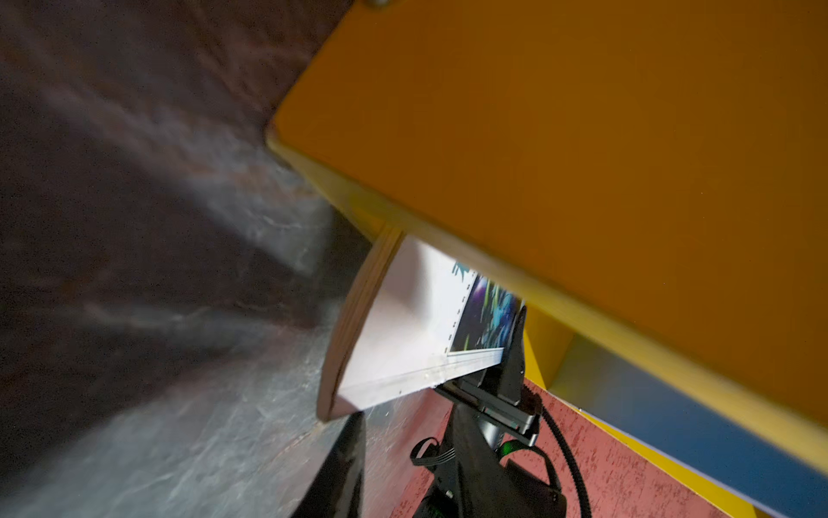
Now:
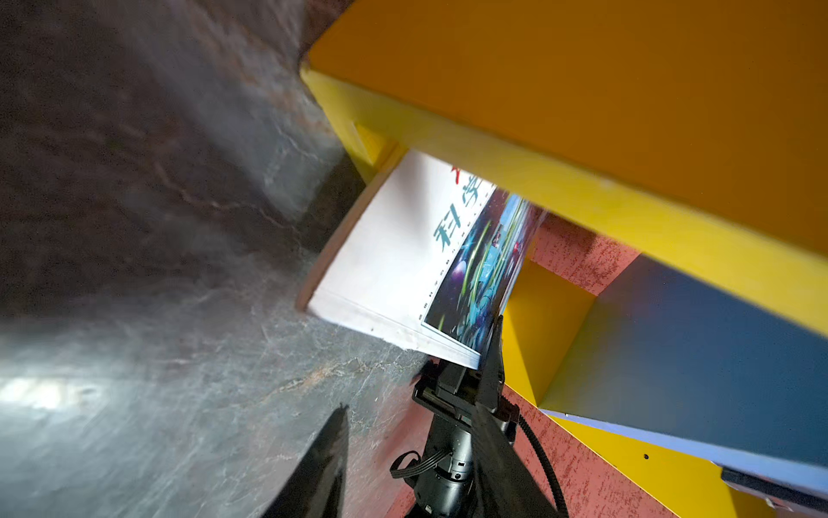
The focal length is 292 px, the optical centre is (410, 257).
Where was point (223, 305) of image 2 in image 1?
[208, 407]
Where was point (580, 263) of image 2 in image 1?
hidden
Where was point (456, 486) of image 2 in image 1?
hidden
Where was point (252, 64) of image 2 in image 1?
[200, 150]
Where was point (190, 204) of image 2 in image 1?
[145, 329]
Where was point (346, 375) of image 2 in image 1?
hidden
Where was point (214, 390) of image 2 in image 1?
[211, 483]
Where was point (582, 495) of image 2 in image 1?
[591, 462]
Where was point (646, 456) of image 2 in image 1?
hidden
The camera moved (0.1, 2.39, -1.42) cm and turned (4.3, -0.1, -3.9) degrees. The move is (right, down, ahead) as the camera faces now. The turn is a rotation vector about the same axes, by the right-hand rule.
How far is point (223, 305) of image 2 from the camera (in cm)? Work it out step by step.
In image 1: (208, 407)
Lens distortion: small, but non-square pixels can throw off triangulation
Depth ~ 8.4 cm
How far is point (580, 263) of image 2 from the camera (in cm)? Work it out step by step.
In image 1: hidden, so can't triangulate
Depth ~ 56.1 cm
